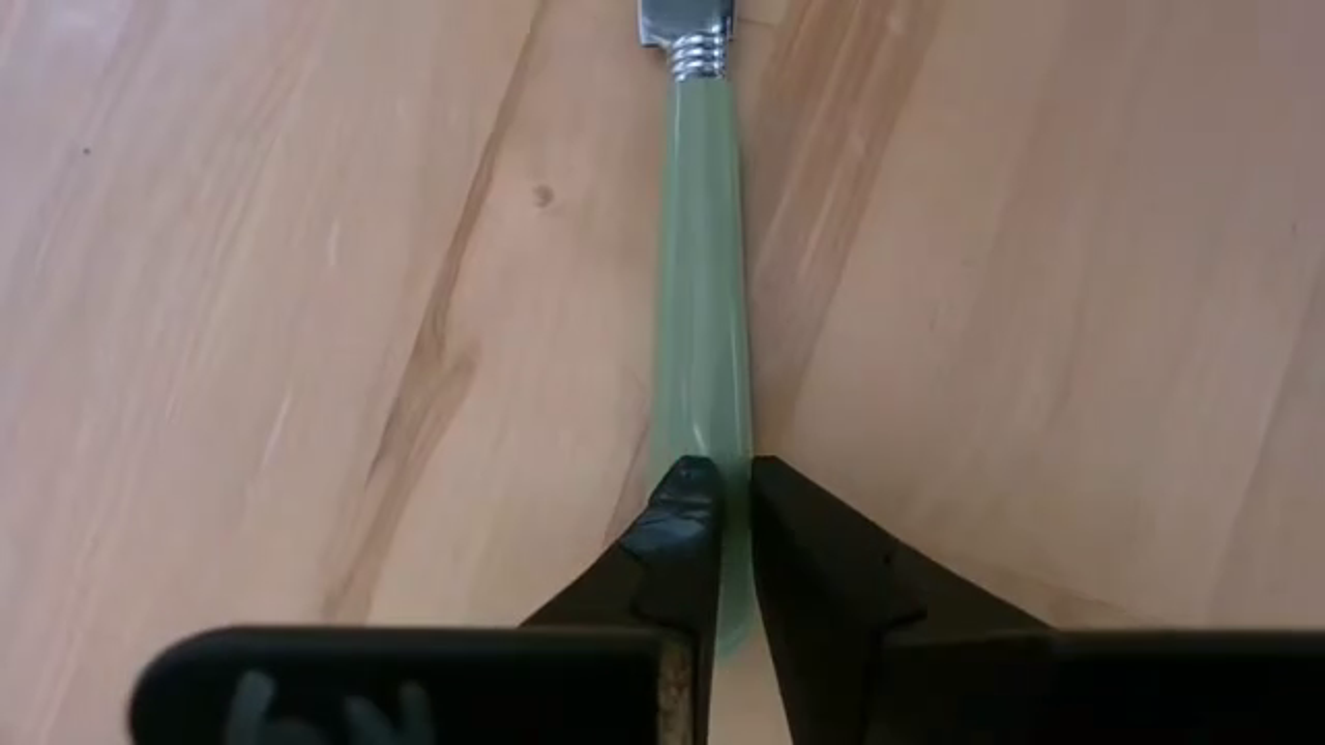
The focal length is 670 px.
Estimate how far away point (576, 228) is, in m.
0.105
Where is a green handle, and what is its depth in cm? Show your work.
Location: (700, 342)
Endpoints: (655, 364), (748, 364)
Size in pixels = 748 - 655 = 93 px
Physical size ≈ 1.4 cm
Depth = focal length * physical size / size in pixels = 670 * 1.4 / 93 = 10.1 cm
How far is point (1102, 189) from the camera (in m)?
0.091
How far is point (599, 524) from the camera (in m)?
0.100
